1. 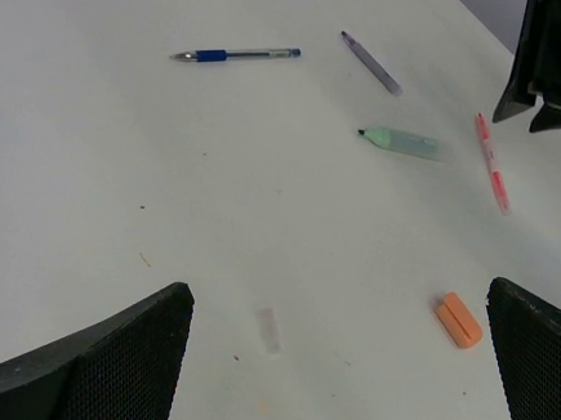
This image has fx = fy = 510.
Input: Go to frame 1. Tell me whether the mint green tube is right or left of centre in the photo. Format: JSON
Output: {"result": "right"}
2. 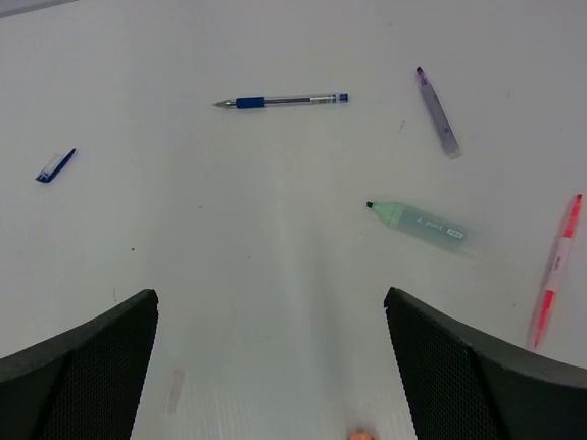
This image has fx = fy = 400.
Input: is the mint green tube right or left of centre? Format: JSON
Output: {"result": "right"}
